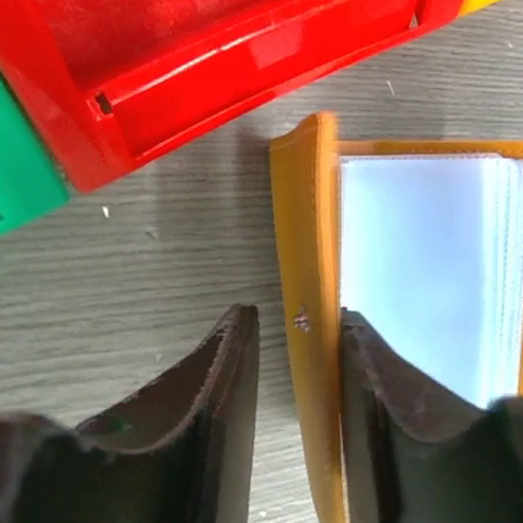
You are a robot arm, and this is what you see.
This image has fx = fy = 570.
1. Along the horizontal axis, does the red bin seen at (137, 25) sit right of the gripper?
no
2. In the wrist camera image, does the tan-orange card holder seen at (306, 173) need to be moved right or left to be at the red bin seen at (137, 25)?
left
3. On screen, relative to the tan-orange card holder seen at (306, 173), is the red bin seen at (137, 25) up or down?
up
